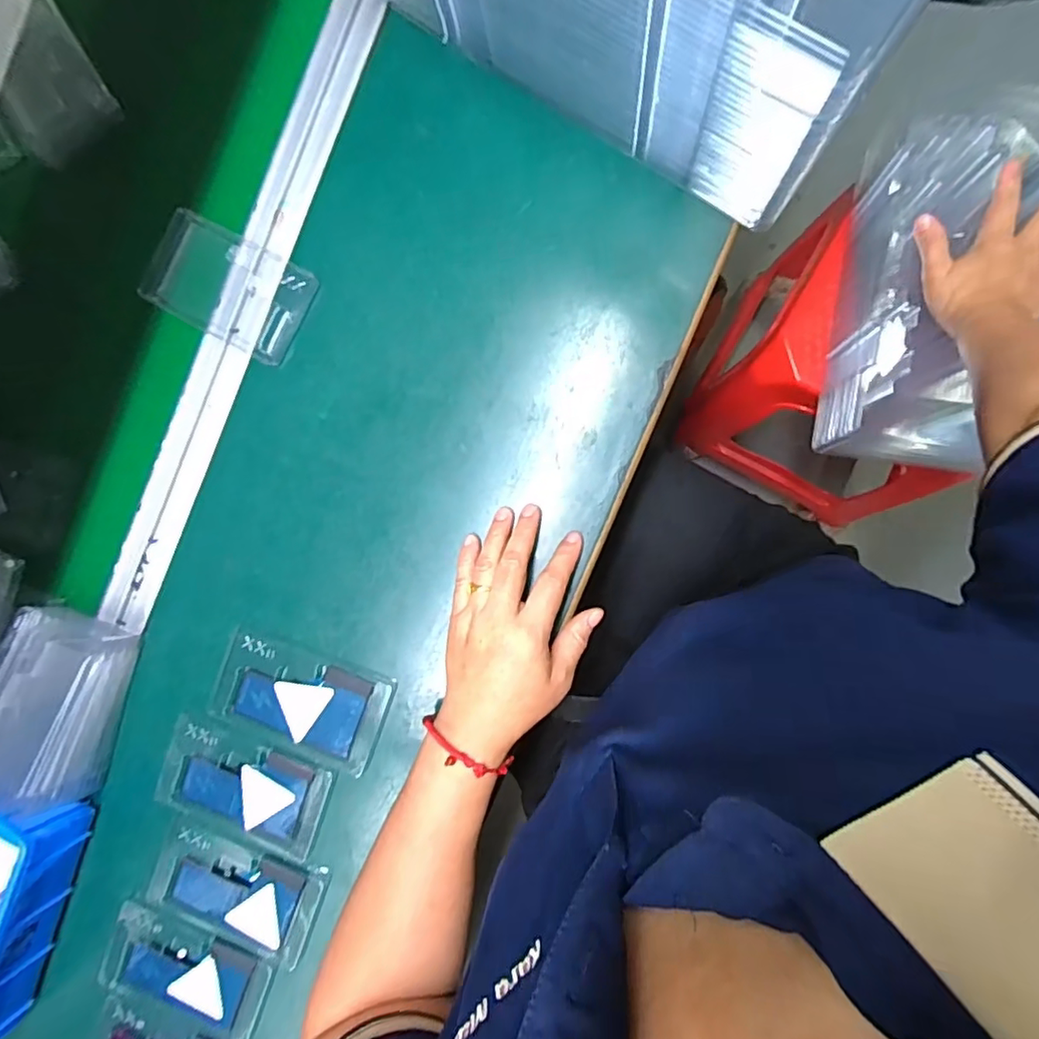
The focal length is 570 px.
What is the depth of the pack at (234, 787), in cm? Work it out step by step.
Edge pixels: (167, 754), (320, 821)
Physical size ≈ 12.6 cm
Apparent size = √((320 − 167)² + (821 − 754)²) = 167 px
Distance = focal length × physical size / apparent size = 570 × 12.6 / 167 = 43.0 cm
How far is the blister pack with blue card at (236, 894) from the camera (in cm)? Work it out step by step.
Edge pixels: (156, 865), (312, 924)
Physical size ≈ 12.6 cm
Apparent size = √((312 − 156)² + (924 − 865)²) = 167 px
Distance = focal length × physical size / apparent size = 570 × 12.6 / 167 = 43.0 cm
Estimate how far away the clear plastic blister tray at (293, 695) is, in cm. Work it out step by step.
Edge pixels: (220, 672), (380, 731)
Physical size ≈ 12.7 cm
Apparent size = √((380 − 220)² + (731 − 672)²) = 171 px
Distance = focal length × physical size / apparent size = 570 × 12.7 / 171 = 42.3 cm
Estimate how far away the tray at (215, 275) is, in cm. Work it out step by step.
Edge pixels: (156, 249), (301, 325)
Physical size ≈ 12.5 cm
Apparent size = √((301 − 156)² + (325 − 249)²) = 164 px
Distance = focal length × physical size / apparent size = 570 × 12.5 / 164 = 43.4 cm
